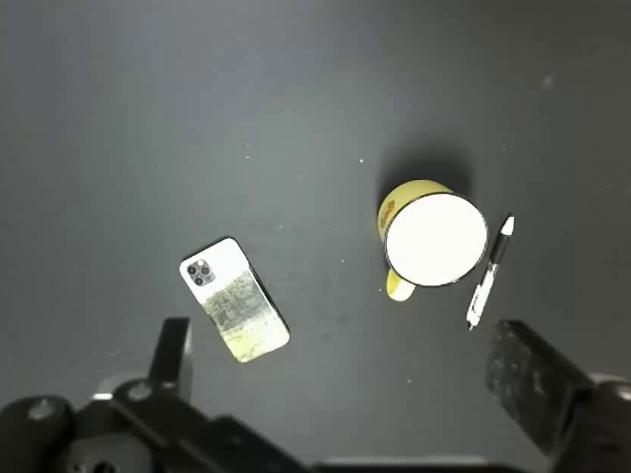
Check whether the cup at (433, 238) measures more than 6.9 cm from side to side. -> Yes
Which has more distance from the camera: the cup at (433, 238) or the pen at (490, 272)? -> pen
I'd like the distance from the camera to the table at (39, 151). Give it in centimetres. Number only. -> 61.3
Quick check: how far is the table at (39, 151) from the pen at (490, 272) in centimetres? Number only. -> 52.1
